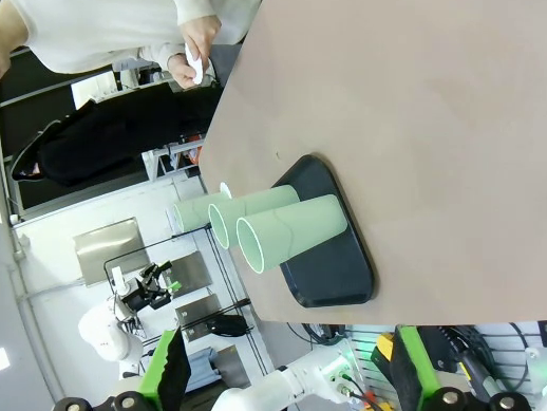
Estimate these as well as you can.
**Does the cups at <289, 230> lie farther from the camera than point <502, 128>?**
yes

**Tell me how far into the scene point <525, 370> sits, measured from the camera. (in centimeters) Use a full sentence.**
The camera is separated from point <525, 370> by 49 cm.

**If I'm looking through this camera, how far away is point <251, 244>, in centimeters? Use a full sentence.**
Relative to the camera, point <251, 244> sits at a depth of 60 cm.

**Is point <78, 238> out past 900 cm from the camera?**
no

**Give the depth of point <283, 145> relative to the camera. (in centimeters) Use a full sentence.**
The estimated depth of point <283, 145> from the camera is 72 cm.

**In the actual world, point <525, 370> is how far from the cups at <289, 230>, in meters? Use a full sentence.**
Between point <525, 370> and the cups at <289, 230>, the distance is 0.46 m.

